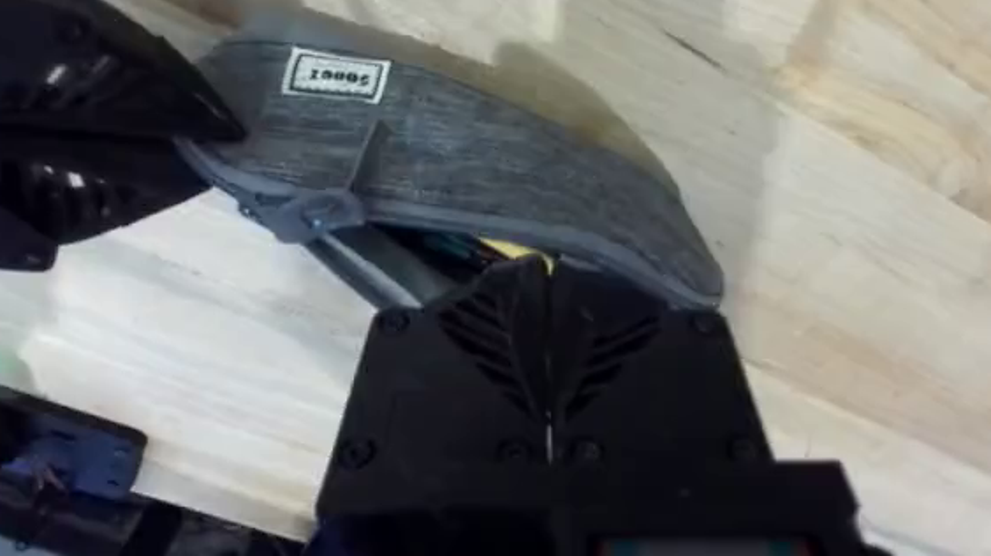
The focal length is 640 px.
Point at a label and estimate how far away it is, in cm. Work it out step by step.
Pixel: (328, 74)
Opposite edges: (288, 70), (384, 84)
Span in pixels = √((384 - 288)² + (84 - 70)²) = 97 px
True span ≈ 3.6 cm
Distance = focal length × true span / span in pixels = 640 × 3.6 / 97 = 23.8 cm
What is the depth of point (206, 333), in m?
0.369
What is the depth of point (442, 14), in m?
0.268
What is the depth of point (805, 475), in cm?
10.1
